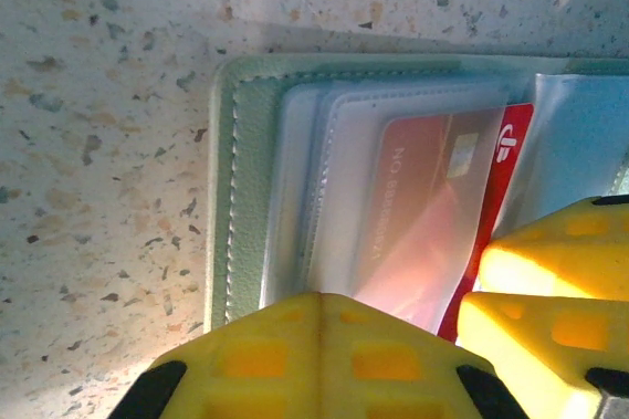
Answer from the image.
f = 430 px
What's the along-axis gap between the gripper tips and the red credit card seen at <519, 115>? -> 3cm
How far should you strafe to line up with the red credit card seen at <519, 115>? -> 5cm to the right
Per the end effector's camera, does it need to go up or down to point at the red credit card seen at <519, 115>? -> up
